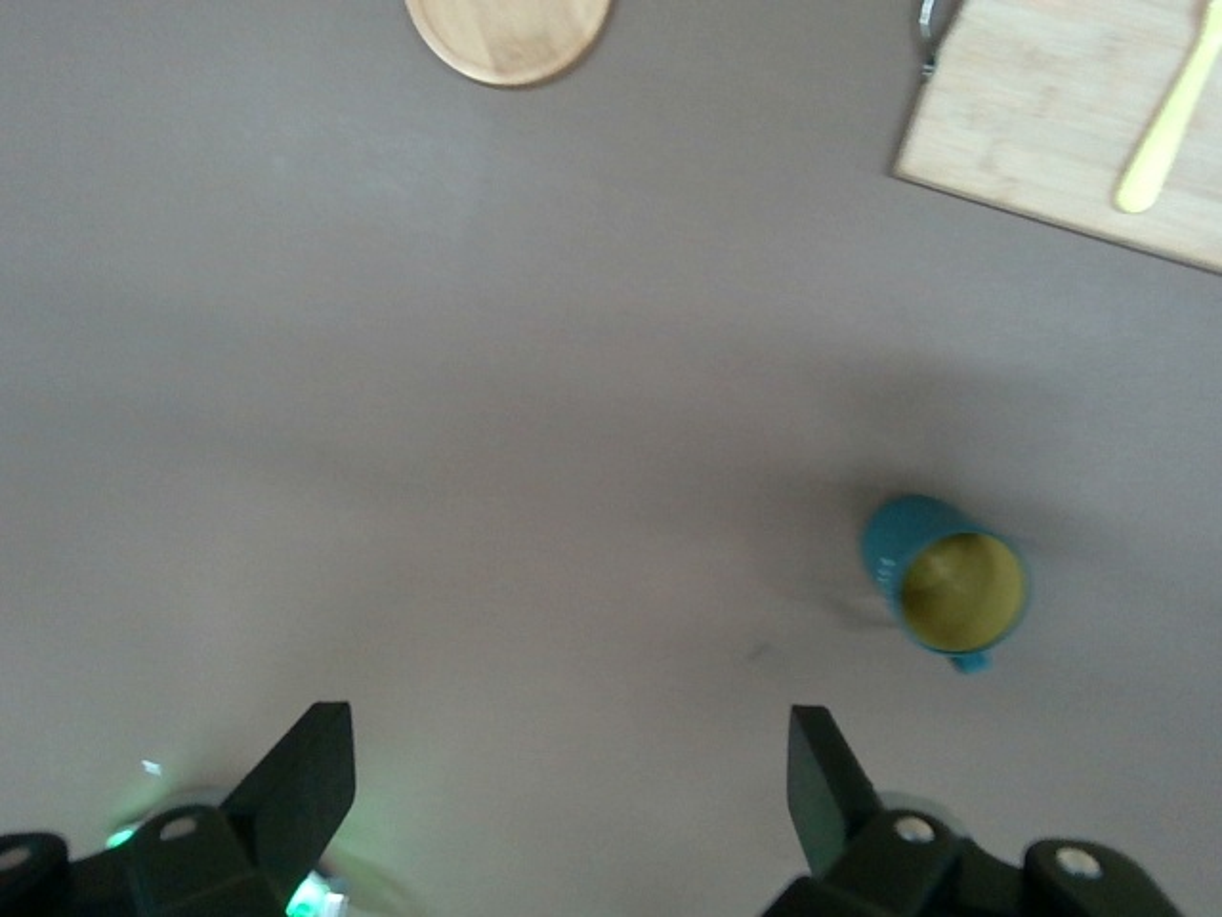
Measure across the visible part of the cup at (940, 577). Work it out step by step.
Real size ~ 11.6 cm
Edges: (865, 527), (1014, 627)
Size in pixels = sqrt((1014 - 865)**2 + (627 - 527)**2) = 179 px
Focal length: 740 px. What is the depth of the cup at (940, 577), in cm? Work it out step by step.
Distance = focal length * real size / size in pixels = 740 * 11.6 / 179 = 48.0 cm
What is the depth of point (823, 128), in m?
0.489
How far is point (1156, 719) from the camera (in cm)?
55.8
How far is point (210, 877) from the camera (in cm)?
9.5
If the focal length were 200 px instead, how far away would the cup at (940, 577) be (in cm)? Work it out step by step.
Distance = focal length * real size / size in pixels = 200 * 11.6 / 179 = 13.0 cm
